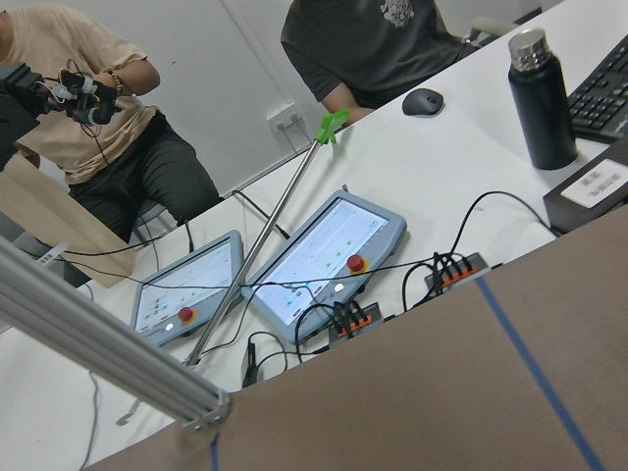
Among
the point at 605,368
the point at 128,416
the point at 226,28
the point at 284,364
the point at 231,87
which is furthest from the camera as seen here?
the point at 231,87

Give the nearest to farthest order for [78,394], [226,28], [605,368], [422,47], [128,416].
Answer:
[605,368] < [128,416] < [78,394] < [422,47] < [226,28]

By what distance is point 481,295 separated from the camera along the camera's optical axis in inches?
21.23

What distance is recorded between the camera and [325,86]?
52.06 inches

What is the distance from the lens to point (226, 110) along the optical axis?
2.334 meters

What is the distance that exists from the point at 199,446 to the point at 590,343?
1.585ft

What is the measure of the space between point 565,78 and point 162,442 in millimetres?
942

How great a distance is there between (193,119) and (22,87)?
144.0 cm

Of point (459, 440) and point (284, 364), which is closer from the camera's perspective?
point (459, 440)

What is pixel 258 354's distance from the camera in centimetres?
79.5

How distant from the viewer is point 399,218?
0.796 metres

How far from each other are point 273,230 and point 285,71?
4.838 ft

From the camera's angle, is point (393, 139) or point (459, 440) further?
point (393, 139)

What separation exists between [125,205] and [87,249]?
0.421 metres

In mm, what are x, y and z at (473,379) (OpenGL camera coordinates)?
(168, -154, -481)

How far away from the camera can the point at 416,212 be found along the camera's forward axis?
2.746 feet

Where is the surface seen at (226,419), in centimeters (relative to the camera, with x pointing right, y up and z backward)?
(-11.9, -24.7, -60.5)

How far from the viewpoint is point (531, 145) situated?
72.6 centimetres

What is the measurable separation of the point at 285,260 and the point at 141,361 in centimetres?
40.8

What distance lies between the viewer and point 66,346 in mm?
480

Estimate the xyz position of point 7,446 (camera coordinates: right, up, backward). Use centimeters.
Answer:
(-69.1, -47.8, -101.1)

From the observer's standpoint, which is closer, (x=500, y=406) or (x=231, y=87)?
(x=500, y=406)

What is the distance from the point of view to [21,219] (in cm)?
108.1
